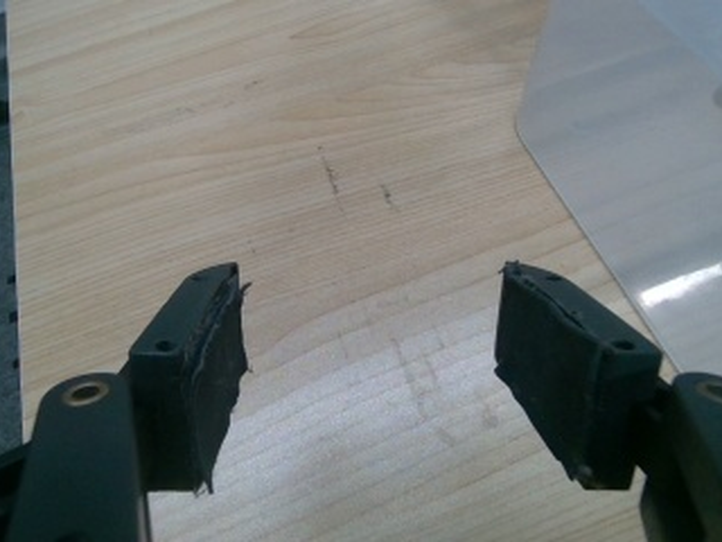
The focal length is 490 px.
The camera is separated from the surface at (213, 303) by 8.4 cm.
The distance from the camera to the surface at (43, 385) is 18.6 cm.
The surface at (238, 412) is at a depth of 18.0 cm.
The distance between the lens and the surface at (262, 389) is 18.4 cm.
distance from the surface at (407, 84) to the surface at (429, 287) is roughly 11.3 cm
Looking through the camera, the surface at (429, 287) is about 20.0 cm away.
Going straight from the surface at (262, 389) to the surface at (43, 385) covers 9.0 cm.
